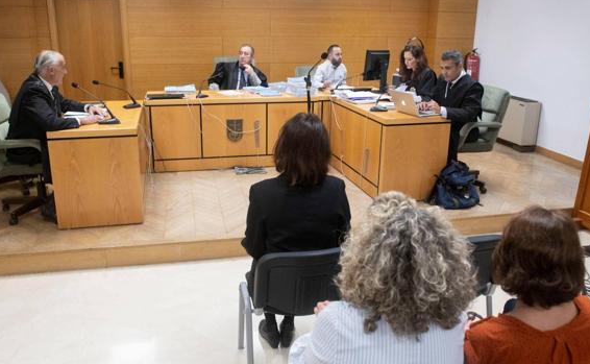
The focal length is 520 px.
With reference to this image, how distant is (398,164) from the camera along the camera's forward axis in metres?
4.10

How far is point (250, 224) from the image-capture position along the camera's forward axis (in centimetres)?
214

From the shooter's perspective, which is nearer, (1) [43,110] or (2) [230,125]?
(1) [43,110]

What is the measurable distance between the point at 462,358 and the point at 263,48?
6.01 m

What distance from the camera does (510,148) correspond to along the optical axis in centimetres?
632

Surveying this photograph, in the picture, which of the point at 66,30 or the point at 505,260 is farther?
the point at 66,30

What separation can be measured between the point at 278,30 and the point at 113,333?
5.04m

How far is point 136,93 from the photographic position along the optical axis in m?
6.65

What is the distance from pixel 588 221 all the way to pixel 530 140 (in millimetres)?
2284

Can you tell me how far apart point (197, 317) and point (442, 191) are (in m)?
2.24

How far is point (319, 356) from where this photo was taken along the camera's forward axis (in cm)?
128

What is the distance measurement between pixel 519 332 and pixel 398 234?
0.43m

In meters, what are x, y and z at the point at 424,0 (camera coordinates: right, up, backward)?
(1.80, 2.51, -7.24)

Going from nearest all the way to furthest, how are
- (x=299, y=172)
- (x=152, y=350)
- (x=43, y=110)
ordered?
(x=299, y=172)
(x=152, y=350)
(x=43, y=110)

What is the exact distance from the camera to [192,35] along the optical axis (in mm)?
6584

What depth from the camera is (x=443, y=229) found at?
49.4 inches

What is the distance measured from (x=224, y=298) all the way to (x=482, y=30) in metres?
5.66

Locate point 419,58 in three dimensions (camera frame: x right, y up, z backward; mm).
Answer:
(1191, 1177, -4995)

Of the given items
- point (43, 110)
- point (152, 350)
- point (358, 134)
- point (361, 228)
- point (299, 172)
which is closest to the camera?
point (361, 228)

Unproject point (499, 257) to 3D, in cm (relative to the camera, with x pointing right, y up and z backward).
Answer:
(53, -20, -137)

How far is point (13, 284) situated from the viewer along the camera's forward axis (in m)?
3.16

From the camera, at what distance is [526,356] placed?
132cm

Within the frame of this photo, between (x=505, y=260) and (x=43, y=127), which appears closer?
(x=505, y=260)
